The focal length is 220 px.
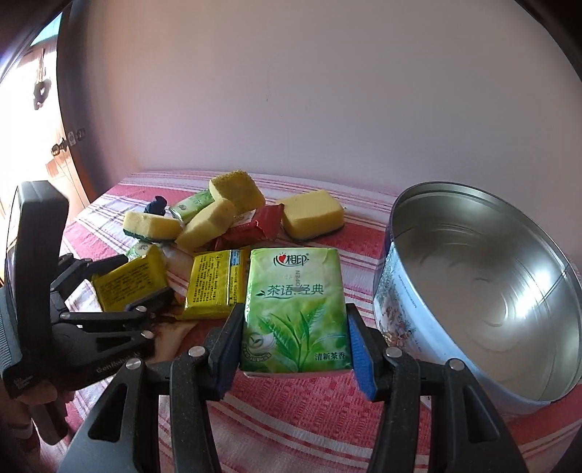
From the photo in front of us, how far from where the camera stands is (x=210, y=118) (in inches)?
16.98

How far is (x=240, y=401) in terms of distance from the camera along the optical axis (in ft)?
0.438

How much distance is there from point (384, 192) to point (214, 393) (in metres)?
0.387

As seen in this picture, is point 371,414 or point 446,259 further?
point 446,259

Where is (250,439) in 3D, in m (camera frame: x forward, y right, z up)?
(0.110, -0.030, -0.131)

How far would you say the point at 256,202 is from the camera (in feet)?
0.891

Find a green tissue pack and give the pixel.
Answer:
(295, 309)

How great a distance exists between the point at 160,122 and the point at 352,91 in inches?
20.42

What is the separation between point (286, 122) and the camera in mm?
384

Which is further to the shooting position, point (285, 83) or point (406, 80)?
point (285, 83)

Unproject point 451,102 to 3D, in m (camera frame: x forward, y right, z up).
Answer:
(0.239, 0.255, 0.235)

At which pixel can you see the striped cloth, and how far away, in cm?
(327, 418), 12.2 cm

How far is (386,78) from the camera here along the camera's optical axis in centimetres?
26.3

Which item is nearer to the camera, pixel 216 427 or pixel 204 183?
pixel 216 427

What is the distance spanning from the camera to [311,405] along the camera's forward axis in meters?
0.131

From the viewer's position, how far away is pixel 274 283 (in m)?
0.113

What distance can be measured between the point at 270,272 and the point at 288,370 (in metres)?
0.051

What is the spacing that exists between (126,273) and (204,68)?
457 millimetres

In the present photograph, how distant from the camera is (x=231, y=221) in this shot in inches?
9.14
